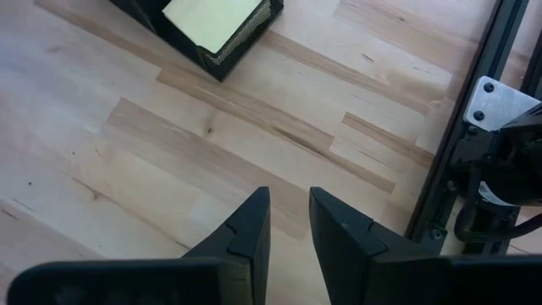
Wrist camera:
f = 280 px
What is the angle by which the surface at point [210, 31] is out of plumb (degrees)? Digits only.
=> 85
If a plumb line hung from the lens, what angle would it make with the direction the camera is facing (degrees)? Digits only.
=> 10
